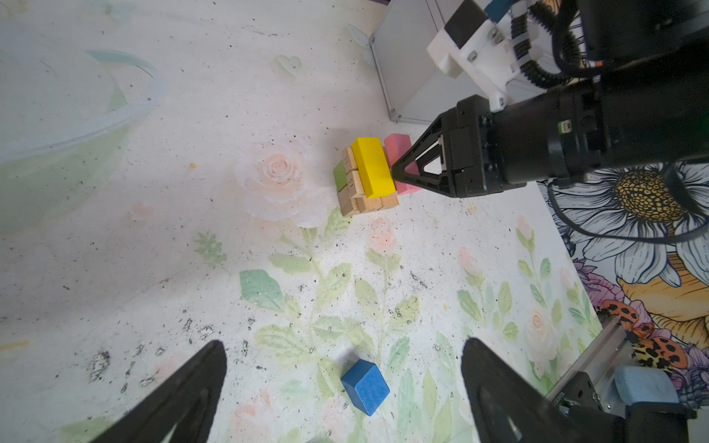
### The tower at <358, 201>: left or right of the hand?
A. left
B. right
B.

### Quick check: fingertips to the tower at <358, 201>, along the approach axis, how far?
A. 324 millimeters
B. 198 millimeters
B.

